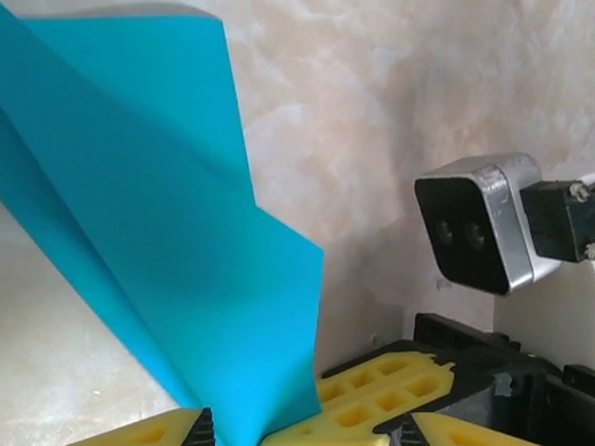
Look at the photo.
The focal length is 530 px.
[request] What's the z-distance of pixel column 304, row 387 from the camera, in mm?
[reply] 153
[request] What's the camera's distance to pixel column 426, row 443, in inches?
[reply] 3.1
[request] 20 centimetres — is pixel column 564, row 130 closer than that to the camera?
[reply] no
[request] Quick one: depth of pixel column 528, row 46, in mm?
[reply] 289
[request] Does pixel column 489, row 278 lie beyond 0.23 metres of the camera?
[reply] no
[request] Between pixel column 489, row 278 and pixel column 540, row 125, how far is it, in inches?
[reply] 7.2
